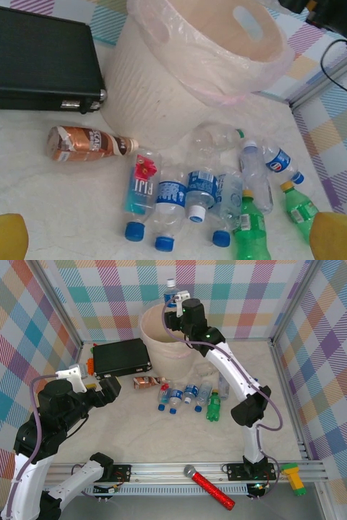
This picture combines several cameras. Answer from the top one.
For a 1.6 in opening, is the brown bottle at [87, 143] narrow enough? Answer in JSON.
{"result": false}
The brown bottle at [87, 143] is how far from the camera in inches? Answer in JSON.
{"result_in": 18.6}
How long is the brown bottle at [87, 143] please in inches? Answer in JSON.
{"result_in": 6.5}
